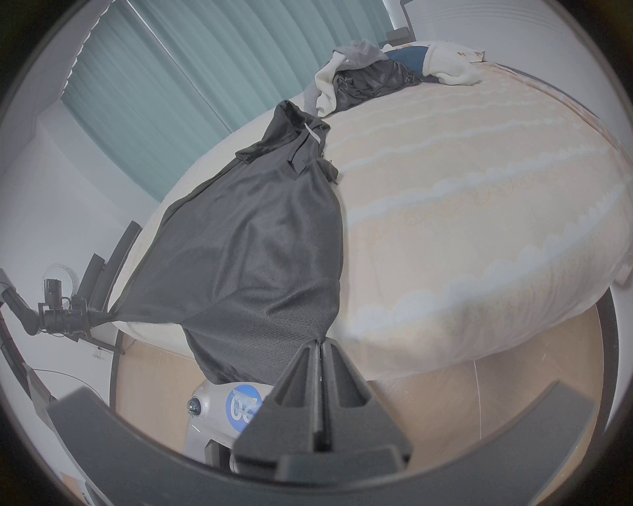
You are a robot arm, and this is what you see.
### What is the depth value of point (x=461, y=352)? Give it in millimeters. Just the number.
82

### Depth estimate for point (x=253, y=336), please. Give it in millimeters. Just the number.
108

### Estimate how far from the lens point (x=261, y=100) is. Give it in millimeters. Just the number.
1144

